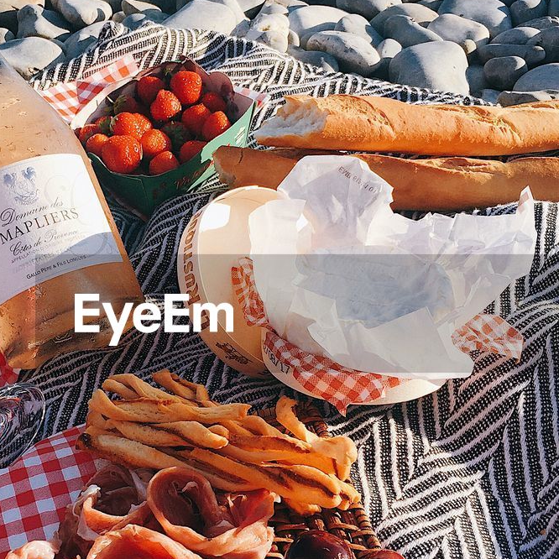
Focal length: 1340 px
Q1. Depth estimate for the white tissue paper, please. (in inches) Format: JSON
A1. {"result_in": 27.2}

Q2. How far off is the glass wine bottle from whoever took this picture, in inches? Format: JSON
A2. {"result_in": 29.2}

Q3. The punnet of strawberries is how far from the camera, in inches? Format: JSON
A3. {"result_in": 34.3}

Q4. Which has more distance from the camera: the spot at pixel 281,149 or the spot at pixel 247,458? Format: JSON
A4. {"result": "spot at pixel 281,149"}

Q5. Estimate the real-world distance between the glass wine bottle at 3,168 and the spot at pixel 555,211. (in inches) Format: JSON
A5. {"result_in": 13.0}

Q6. depth of the spot at pixel 555,211
(in inches) Format: JSON
A6. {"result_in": 31.6}

Q7. Could you check if the spot at pixel 527,154 is closer to the camera than 18 inches? Format: JSON
A7. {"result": false}

Q8. Say how far the punnet of strawberries at 156,123 is from the white tissue paper at 379,270. (in inches) Format: JSON
A8. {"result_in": 9.3}

